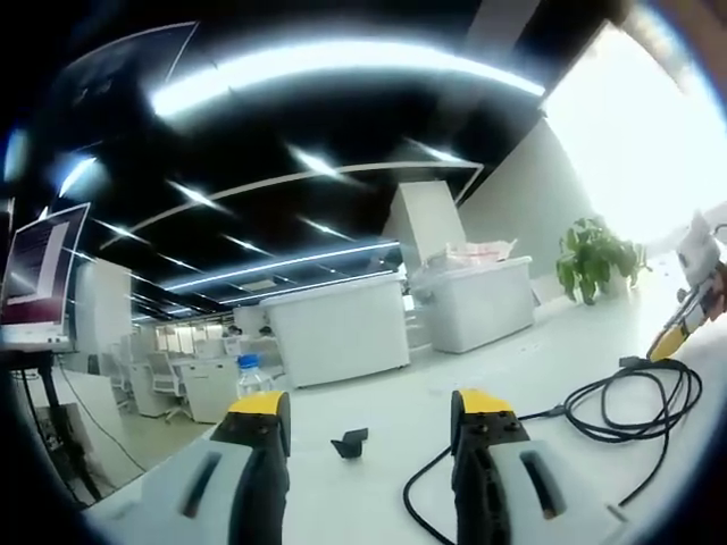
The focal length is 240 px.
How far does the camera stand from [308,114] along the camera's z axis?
1.931 meters

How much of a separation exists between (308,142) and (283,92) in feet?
2.408

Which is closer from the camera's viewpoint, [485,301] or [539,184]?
[485,301]

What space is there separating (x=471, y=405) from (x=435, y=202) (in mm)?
3264

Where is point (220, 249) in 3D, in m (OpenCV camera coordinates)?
(-2.851, -0.518, 3.858)

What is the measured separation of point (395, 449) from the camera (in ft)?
0.758

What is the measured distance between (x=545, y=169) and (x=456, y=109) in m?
1.274

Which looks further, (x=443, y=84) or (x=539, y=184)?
(x=539, y=184)

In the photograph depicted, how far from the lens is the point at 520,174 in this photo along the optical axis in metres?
2.540

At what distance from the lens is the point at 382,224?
437.0 centimetres

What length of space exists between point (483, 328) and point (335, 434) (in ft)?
1.751

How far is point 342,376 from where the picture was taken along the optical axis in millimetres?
631

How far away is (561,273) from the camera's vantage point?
71.9cm

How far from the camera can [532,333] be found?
1.958ft

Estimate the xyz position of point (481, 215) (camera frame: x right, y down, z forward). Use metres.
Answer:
(1.837, -1.041, 3.675)

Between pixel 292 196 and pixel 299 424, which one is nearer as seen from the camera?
pixel 299 424

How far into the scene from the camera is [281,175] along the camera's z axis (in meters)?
2.517
